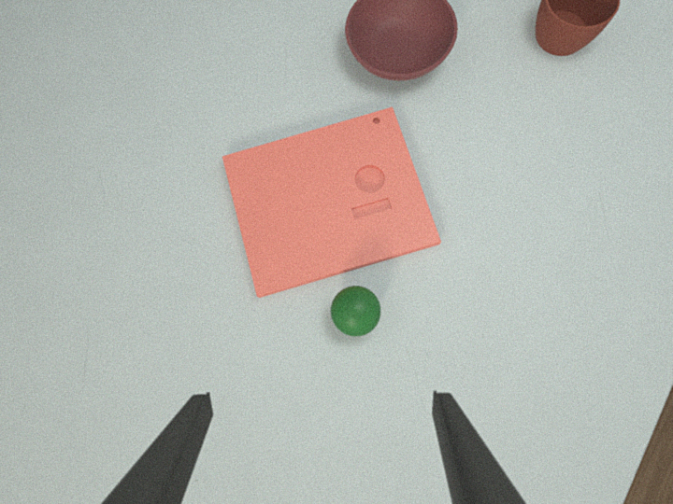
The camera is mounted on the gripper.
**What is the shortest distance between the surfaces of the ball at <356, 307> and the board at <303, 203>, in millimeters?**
18

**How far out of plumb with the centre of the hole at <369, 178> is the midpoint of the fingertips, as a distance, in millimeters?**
170

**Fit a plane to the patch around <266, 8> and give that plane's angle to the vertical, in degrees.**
90

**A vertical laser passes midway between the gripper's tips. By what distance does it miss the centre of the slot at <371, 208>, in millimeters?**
144

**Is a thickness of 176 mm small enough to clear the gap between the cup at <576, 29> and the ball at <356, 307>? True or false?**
True.

